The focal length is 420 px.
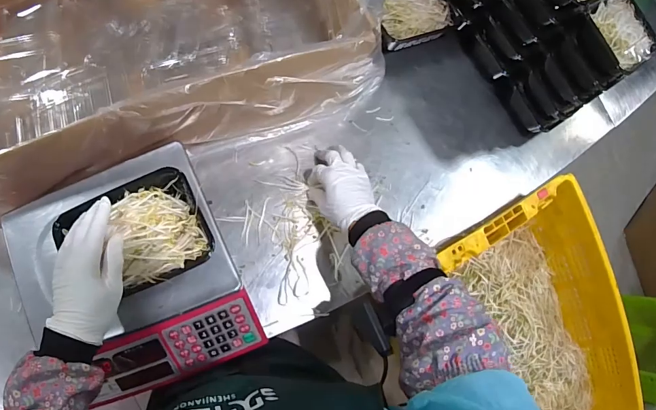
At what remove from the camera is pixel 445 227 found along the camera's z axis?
69.5 cm

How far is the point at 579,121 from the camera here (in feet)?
2.69

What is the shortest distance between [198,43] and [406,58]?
389 mm

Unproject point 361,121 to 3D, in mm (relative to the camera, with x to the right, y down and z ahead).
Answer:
(59, -143, 713)

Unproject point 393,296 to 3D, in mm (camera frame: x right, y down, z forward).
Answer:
(78, 104, 470)

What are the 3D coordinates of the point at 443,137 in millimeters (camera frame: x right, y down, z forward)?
(213, -117, 739)

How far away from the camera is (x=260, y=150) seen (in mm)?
672

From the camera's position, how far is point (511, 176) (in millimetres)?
746

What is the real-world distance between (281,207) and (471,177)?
0.35 meters

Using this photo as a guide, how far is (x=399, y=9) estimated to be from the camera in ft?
2.33

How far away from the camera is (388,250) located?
48.4 centimetres

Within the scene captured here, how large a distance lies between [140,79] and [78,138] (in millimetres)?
202

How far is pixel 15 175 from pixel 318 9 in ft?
1.81

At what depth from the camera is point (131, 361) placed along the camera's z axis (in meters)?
0.50

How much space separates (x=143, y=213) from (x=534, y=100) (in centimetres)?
69.4

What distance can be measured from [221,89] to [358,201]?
237 millimetres

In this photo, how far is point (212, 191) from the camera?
64.5 cm

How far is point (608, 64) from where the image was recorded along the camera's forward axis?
1.650 feet
